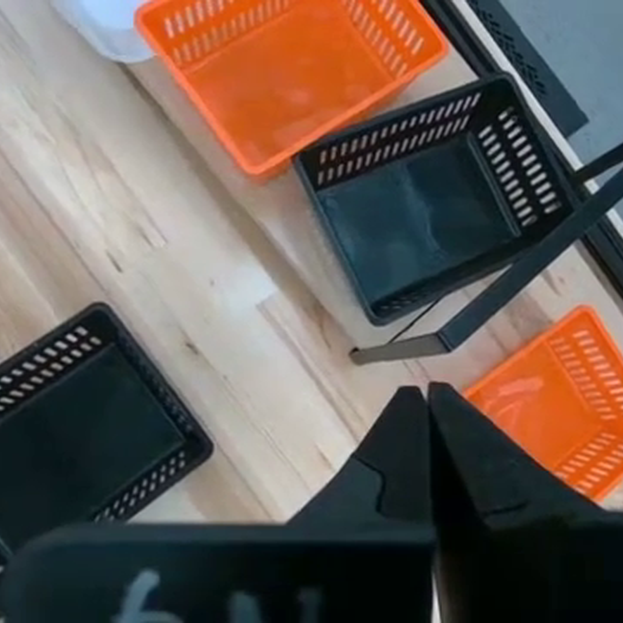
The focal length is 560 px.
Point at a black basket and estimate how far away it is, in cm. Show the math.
Location: (436, 187)
Opposite edges: (333, 241), (542, 141)
Apparent span = sqrt((542 - 333)^2 + (241 - 141)^2) = 232 px
True span: about 15.1 cm
Depth = focal length * true span / apparent span = 560 * 15.1 / 232 = 36.4 cm
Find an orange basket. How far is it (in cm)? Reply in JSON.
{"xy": [559, 397], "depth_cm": 43.7}
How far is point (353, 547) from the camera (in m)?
0.03
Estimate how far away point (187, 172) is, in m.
0.40
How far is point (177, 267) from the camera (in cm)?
39.2
